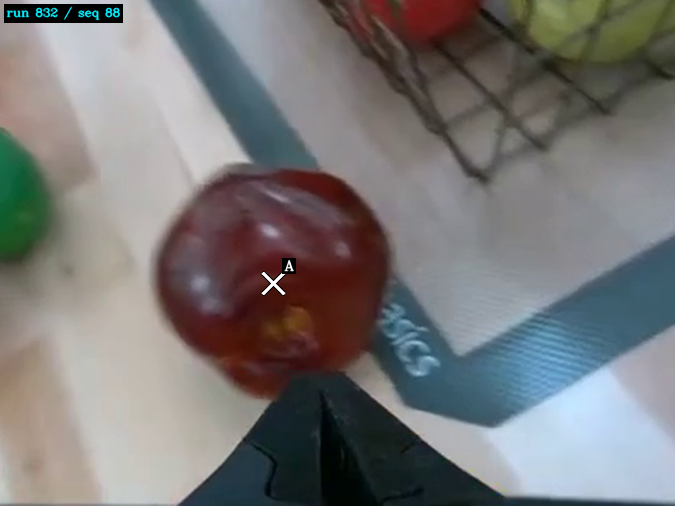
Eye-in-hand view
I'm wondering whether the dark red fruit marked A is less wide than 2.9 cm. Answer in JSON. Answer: {"estimate": false}
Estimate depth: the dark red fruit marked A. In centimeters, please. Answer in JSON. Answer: {"estimate_cm": 15.8}
